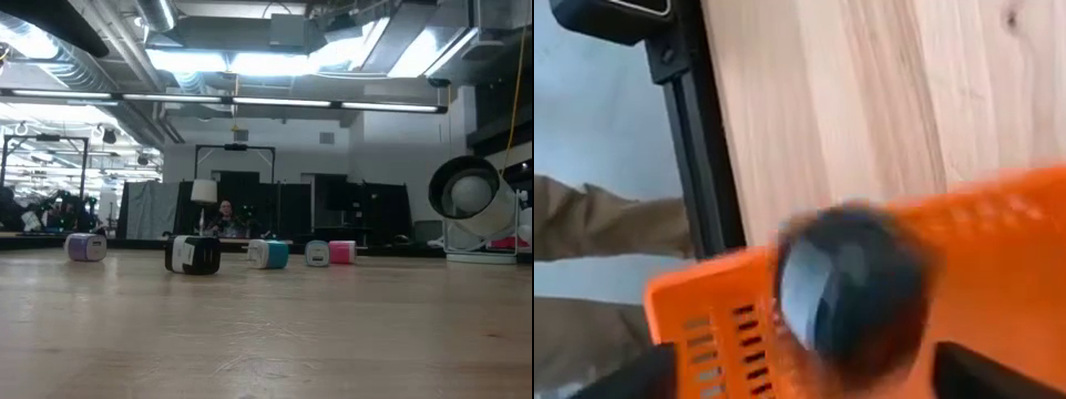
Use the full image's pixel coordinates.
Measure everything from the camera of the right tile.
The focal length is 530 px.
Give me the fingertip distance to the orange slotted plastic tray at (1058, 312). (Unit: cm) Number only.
10.0
